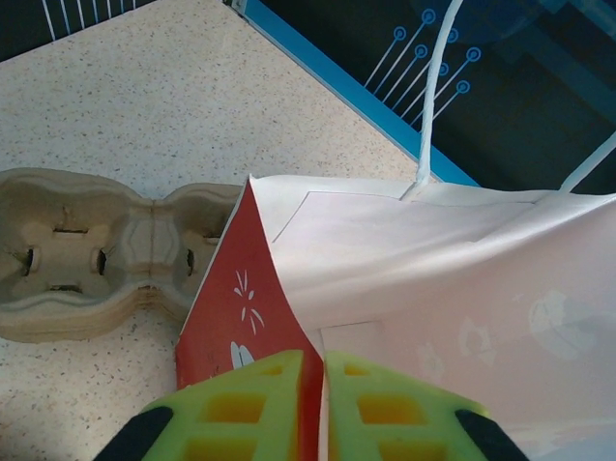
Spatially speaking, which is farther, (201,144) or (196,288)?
(201,144)

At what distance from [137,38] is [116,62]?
5.0cm

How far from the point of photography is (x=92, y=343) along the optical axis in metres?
0.299

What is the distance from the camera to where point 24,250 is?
256mm

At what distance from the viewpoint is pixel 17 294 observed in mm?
237

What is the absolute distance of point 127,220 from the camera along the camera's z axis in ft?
0.866

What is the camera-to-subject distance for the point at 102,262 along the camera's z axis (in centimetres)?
28.0

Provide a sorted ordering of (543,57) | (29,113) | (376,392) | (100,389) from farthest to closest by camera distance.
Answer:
1. (543,57)
2. (29,113)
3. (100,389)
4. (376,392)

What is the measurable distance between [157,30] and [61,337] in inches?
15.30

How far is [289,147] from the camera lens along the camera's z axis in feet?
1.517

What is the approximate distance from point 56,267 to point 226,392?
0.252m

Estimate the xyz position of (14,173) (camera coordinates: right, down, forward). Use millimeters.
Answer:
(-190, -37, 240)

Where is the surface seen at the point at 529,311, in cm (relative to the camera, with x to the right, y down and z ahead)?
(14.4, 5.3, 24.3)

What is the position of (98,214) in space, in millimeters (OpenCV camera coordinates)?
(-153, -12, 273)

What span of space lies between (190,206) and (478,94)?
0.408 m

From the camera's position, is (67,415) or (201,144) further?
(201,144)

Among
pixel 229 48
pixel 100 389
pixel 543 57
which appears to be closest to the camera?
pixel 100 389

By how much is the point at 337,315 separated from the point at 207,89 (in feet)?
1.031

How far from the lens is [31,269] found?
25.5 centimetres

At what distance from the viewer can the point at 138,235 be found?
0.257m

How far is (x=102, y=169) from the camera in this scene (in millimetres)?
364

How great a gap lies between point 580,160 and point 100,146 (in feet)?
1.855

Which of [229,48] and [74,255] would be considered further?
[229,48]
